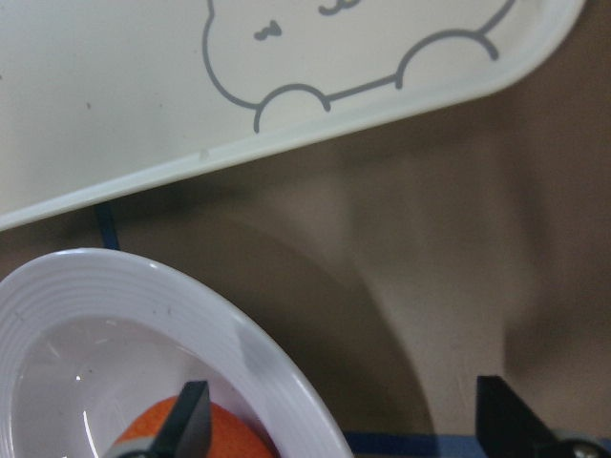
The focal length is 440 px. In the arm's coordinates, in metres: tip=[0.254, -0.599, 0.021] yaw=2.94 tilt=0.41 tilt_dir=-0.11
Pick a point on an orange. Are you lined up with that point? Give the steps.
Orange: pixel (234, 439)
Going straight down, the gripper lands at: (341, 391)
Gap right in the image ≈ -0.036 m
Gap up in the image ≈ -0.018 m
Image right, in the arm's axes = (cos(yaw), sin(yaw)) = (cos(2.94), sin(2.94)) = (-0.980, 0.200)
Image up, in the arm's axes = (-sin(yaw), cos(yaw)) = (-0.200, -0.980)
Move = gap right × image right + gap up × image up = -0.036 × (-0.980, 0.200) + (-0.018) × (-0.200, -0.980) = (0.039, 0.010) m
Goal = tip + move = (0.254, -0.599) + (0.039, 0.010) = (0.293, -0.589) m
Length of the move = √(0.039² + 0.010²) = 0.040 m
Lined up (within 0.02 m)? 0.040 ≥ 0.02, so no
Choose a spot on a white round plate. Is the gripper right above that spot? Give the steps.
White round plate: pixel (107, 329)
Going straight down, the gripper lands at: (341, 391)
Gap right in the image ≈ -0.108 m
Gap up in the image ≈ 0.011 m
Image right, in the arm's axes = (cos(yaw), sin(yaw)) = (cos(2.94), sin(2.94)) = (-0.980, 0.200)
Image up, in the arm's axes = (-sin(yaw), cos(yaw)) = (-0.200, -0.980)
Move = gap right × image right + gap up × image up = -0.108 × (-0.980, 0.200) + 0.011 × (-0.200, -0.980) = (0.104, -0.032) m
Goal = tip + move = (0.254, -0.599) + (0.104, -0.032) = (0.358, -0.631) m
Length of the move = √(0.104² + (-0.032)²) = 0.109 m
Lined up (within 0.02 m)? 0.109 ≥ 0.02, so no
